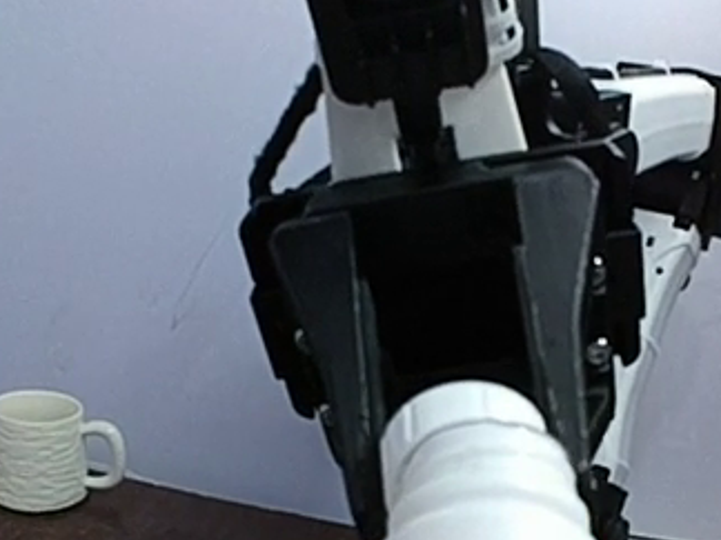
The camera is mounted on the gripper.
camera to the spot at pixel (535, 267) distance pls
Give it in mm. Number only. 145
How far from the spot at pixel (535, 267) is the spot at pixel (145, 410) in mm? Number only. 701
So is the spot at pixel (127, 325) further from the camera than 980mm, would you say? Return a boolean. false
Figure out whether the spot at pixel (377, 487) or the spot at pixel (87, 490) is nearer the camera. spot at pixel (377, 487)
